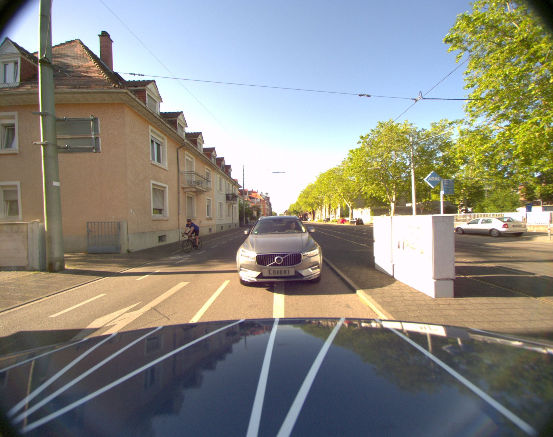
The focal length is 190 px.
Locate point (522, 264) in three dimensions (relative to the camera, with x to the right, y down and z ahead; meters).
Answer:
(7.34, 1.32, 5.83)

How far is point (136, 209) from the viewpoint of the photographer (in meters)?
9.92

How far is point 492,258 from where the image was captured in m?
6.65

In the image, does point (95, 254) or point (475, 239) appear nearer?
point (95, 254)

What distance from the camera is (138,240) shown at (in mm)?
9955

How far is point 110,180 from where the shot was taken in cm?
919

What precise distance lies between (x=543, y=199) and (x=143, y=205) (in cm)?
7266

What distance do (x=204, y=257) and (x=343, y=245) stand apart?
713 cm

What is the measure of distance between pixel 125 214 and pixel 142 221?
1.12 m

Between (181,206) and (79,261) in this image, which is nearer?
(79,261)

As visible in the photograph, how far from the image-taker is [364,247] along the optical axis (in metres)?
9.83

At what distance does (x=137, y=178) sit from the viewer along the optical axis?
1000 centimetres

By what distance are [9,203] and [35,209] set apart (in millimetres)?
1852

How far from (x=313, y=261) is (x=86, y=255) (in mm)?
10578

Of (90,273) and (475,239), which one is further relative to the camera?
(475,239)

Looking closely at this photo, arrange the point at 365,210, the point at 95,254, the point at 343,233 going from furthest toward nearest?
the point at 365,210
the point at 343,233
the point at 95,254

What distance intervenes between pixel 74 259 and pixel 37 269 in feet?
10.4

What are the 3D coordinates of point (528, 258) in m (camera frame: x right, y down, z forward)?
(8.44, 1.26, 6.53)

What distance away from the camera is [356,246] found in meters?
9.96

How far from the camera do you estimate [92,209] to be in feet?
30.3

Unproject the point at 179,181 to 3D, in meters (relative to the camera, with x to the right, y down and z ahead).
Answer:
(-7.15, -2.89, 14.19)

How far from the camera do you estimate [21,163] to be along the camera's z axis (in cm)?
920

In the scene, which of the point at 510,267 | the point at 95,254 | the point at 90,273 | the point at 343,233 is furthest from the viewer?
the point at 343,233
